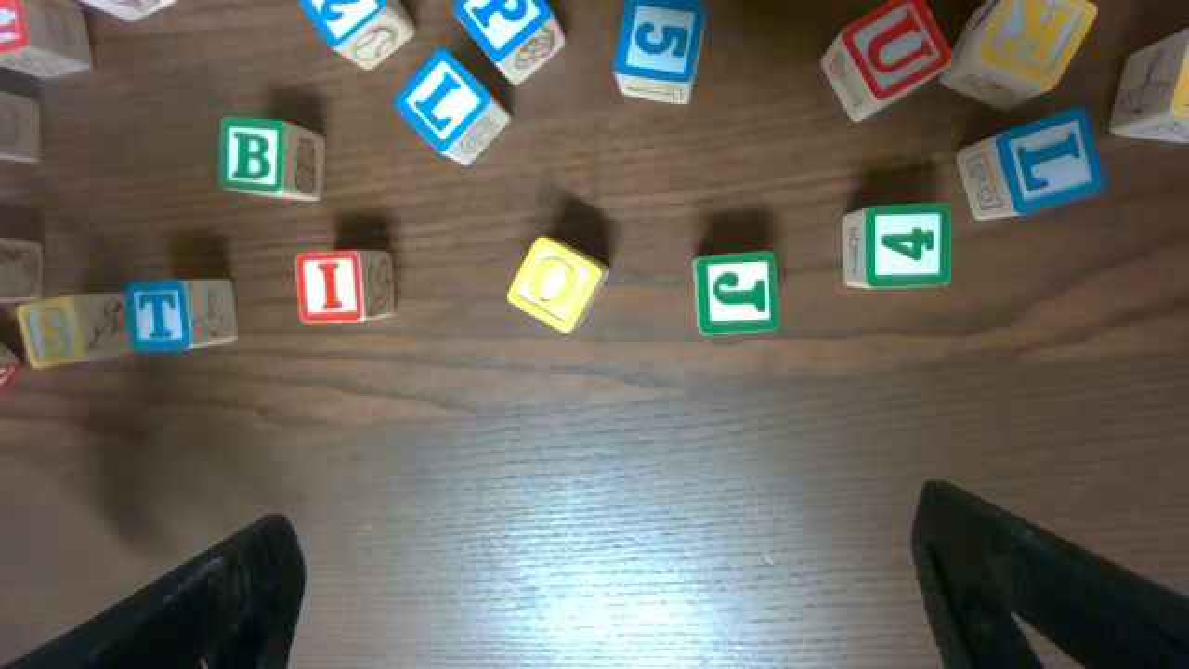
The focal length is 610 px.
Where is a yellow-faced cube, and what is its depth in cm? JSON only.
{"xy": [560, 279], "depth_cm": 24.0}
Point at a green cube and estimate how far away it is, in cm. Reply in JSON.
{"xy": [270, 151], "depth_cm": 25.0}
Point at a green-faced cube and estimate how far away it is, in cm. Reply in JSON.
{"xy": [894, 235], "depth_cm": 22.2}
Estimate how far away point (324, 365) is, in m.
0.290
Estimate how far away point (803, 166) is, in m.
0.252
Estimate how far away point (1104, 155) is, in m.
0.237
